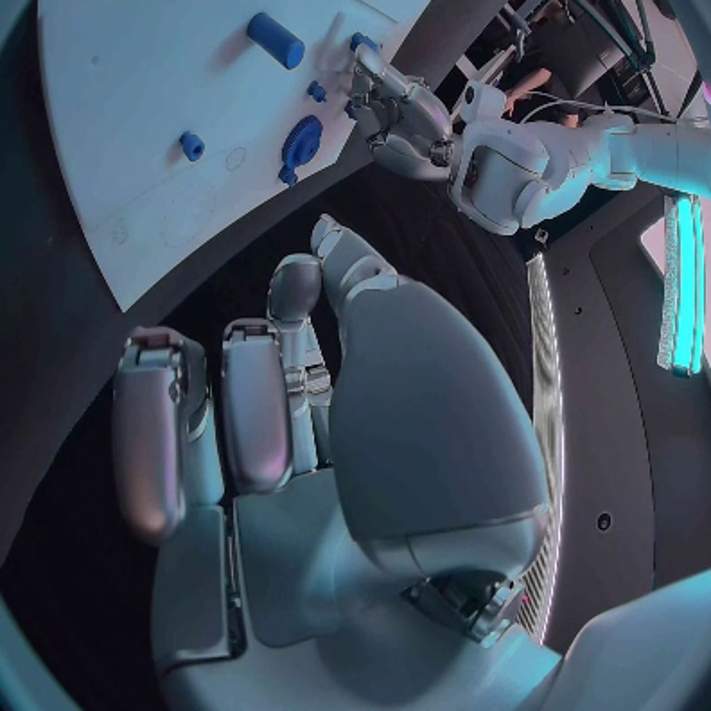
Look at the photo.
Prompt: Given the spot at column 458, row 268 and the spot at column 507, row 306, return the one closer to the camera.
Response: Looking at the spot at column 458, row 268 and the spot at column 507, row 306, what sits nearer the lens is the spot at column 458, row 268.

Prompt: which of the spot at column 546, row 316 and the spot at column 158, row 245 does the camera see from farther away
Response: Of the pair the spot at column 546, row 316 and the spot at column 158, row 245, the one farther out is the spot at column 546, row 316.

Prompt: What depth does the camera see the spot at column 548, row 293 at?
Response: The depth of the spot at column 548, row 293 is 1.91 m.

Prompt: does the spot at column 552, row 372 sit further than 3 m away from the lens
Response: No.

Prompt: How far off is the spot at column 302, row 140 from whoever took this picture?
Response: Along the camera's viewing axis, the spot at column 302, row 140 is 0.23 m out.

